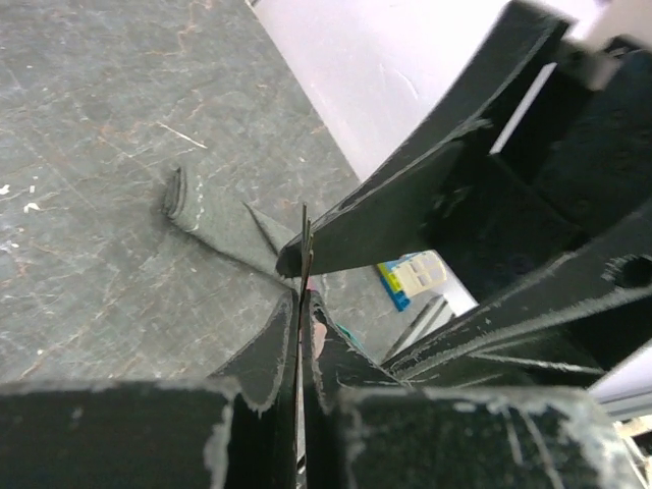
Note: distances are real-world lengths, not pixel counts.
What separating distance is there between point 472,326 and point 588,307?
0.029 meters

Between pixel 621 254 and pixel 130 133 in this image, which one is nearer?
pixel 621 254

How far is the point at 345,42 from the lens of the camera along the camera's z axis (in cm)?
84.1

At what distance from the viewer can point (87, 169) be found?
42.1 cm

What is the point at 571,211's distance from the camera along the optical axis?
5.96 inches

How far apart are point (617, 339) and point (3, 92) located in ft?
1.630

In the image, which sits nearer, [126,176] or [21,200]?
[21,200]

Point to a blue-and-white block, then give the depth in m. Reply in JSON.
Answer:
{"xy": [416, 275], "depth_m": 0.699}

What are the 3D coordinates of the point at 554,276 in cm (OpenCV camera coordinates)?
(6.0, 0.8, 11.8)

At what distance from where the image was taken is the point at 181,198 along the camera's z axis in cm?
45.2

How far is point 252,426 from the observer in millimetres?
43

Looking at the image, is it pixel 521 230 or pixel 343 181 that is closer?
pixel 521 230

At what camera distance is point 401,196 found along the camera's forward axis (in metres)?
0.160

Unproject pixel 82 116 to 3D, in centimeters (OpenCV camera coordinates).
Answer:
(-25.5, -13.3, 44.5)

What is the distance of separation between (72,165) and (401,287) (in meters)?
0.501

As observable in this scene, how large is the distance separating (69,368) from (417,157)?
1.034ft

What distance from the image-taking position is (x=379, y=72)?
824mm

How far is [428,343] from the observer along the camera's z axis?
0.396 ft
